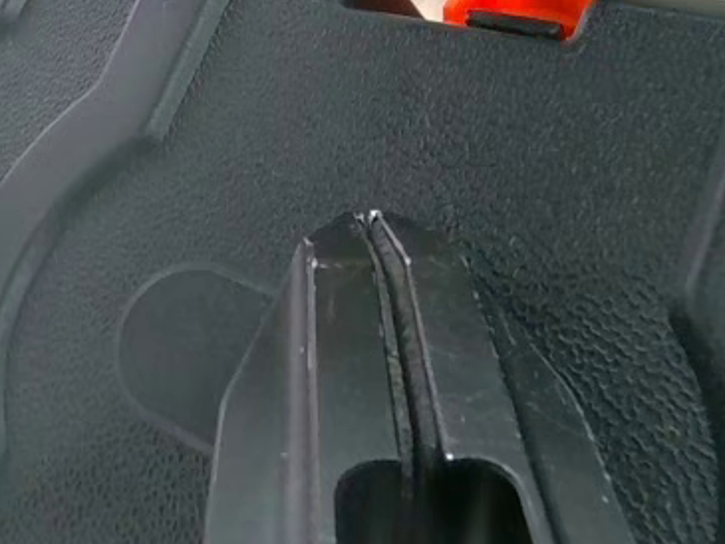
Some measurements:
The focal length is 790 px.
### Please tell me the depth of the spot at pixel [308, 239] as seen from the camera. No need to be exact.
8 cm

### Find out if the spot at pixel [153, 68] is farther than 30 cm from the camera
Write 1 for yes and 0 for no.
0

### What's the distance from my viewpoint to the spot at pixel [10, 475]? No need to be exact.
13 cm

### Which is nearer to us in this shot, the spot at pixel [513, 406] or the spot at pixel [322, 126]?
the spot at pixel [513, 406]

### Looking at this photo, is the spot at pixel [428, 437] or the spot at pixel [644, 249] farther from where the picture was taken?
the spot at pixel [644, 249]

